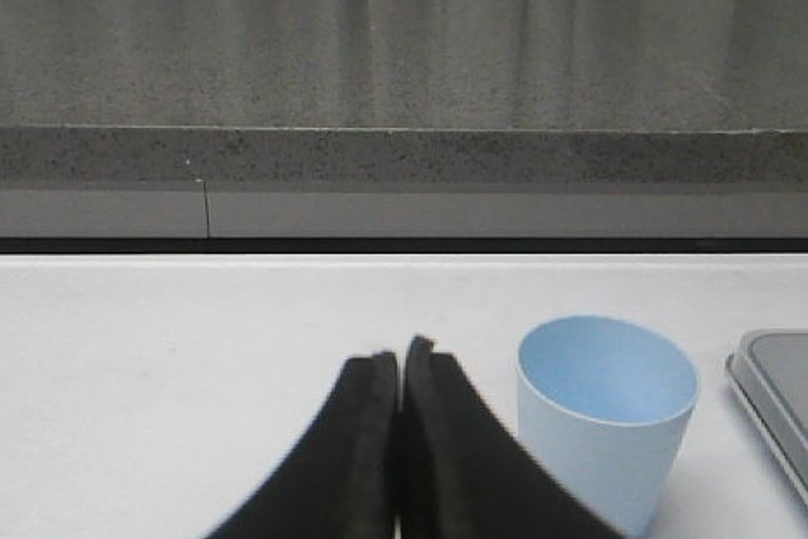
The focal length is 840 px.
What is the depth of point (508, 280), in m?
0.577
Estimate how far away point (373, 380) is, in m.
0.114
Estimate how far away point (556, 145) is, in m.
0.570
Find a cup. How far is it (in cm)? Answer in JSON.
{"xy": [606, 398], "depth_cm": 40.1}
